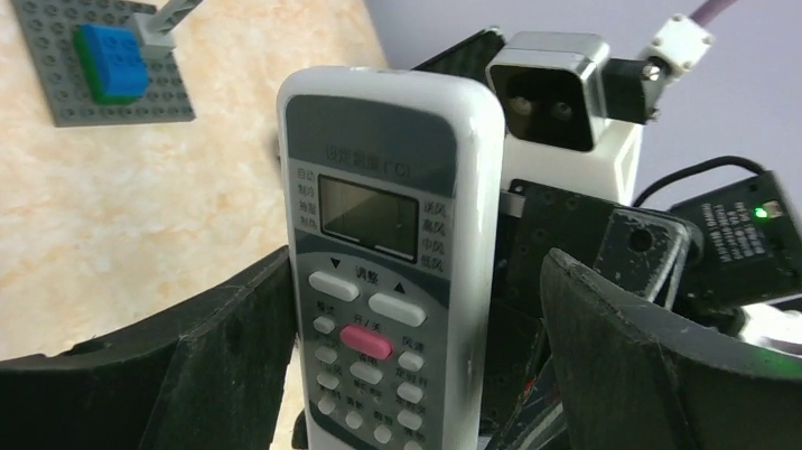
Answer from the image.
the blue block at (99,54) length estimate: 6.1cm
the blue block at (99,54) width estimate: 3.9cm
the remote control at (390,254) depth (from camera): 11.5cm
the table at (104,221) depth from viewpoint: 40.9cm
